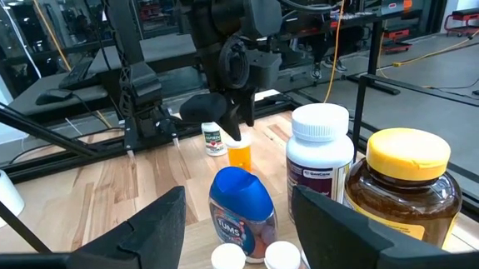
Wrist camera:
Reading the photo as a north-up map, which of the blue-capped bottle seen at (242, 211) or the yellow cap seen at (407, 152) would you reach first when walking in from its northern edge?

the yellow cap

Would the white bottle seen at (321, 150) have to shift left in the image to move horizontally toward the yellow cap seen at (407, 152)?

no

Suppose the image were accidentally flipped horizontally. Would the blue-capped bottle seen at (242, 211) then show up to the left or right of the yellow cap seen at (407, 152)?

right

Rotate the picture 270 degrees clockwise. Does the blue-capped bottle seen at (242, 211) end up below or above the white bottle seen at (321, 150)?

below

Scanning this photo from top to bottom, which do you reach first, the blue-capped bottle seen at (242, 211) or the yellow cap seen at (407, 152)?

the yellow cap

